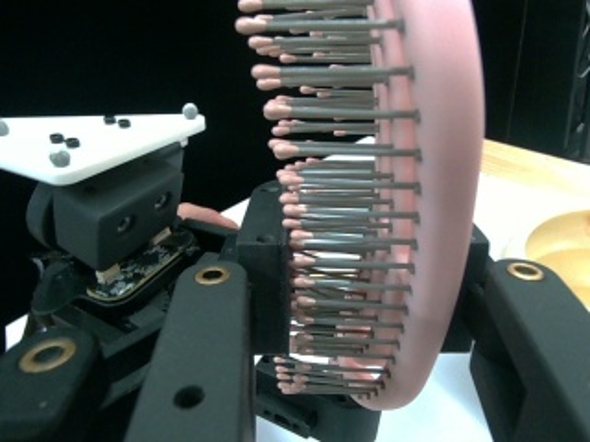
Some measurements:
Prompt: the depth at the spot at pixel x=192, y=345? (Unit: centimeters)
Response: Approximately 6.1 centimeters

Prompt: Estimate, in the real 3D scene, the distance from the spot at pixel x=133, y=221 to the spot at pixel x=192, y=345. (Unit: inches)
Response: Approximately 3.6 inches

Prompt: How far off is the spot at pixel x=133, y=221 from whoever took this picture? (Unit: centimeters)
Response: Approximately 14.0 centimeters

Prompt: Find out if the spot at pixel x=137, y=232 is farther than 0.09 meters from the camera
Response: Yes

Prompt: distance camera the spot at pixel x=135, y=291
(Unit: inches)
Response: Approximately 5.8 inches

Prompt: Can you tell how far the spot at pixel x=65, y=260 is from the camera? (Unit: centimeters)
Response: Approximately 15.8 centimeters

